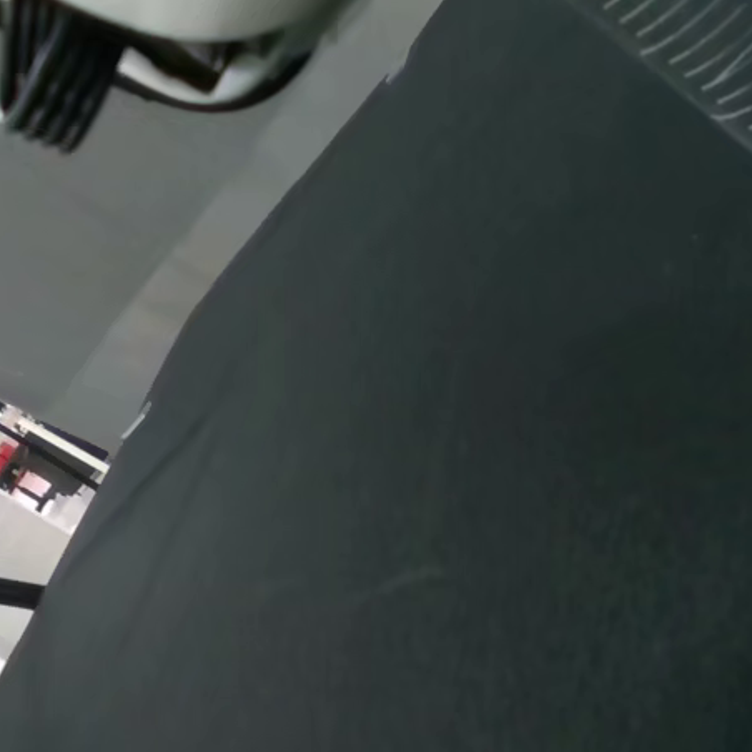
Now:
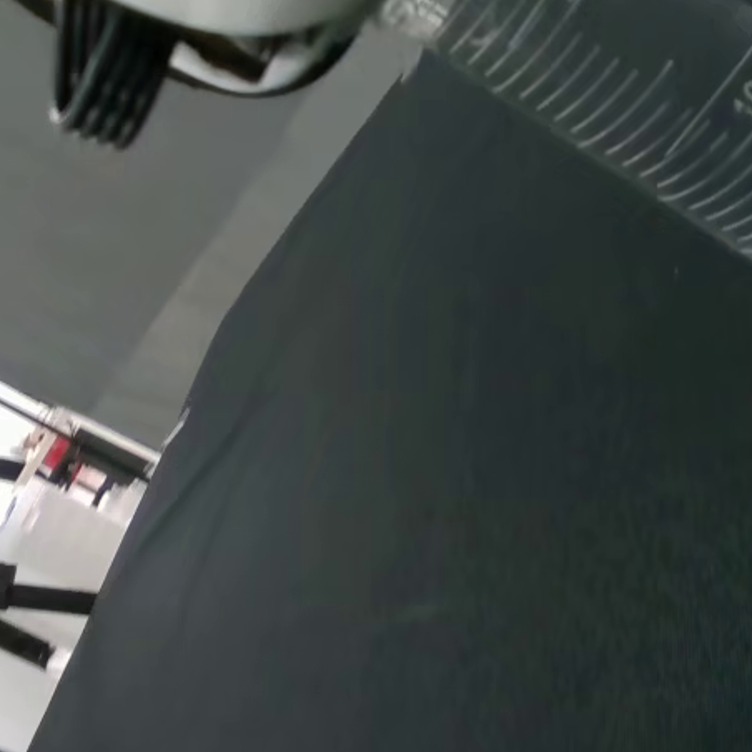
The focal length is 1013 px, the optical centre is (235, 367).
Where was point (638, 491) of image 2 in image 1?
[655, 447]
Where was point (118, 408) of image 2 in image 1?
[71, 410]
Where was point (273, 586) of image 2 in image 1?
[242, 565]
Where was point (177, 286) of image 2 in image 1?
[138, 290]
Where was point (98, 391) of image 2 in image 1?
[52, 392]
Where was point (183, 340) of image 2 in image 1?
[141, 345]
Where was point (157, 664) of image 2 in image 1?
[110, 648]
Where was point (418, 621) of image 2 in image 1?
[405, 588]
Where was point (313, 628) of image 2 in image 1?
[286, 602]
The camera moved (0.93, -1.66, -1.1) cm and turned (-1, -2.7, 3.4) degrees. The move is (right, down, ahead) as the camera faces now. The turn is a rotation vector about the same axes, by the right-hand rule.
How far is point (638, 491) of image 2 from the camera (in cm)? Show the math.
Match in image 1: (655, 447)
Lens distortion: small
With the camera's turn undone = (655, 447) rotated by (1, 2.7, -3.4) degrees = (715, 404)
Shift in y = 404 − 491 = -87 px
Pixels from centre = 404 − 367 = 37 px
Depth = (focal length × move down − pixels from centre × move ahead) / shift = (1013 × (-1.66) − 37 × (-1.1)) / (-87) = (-1681.58 − (-40.7)) / (-87) = -1640.88 / (-87) = 18.9 cm
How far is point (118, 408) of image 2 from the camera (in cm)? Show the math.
Match in image 1: (71, 410)
Lens distortion: small
With the camera's turn undone = (71, 410) rotated by (1, 2.7, -3.4) degrees = (122, 400)
Shift in y = 400 − 408 = -8 px, too small to triangulate
Estimated depth ≈ 234.3 cm
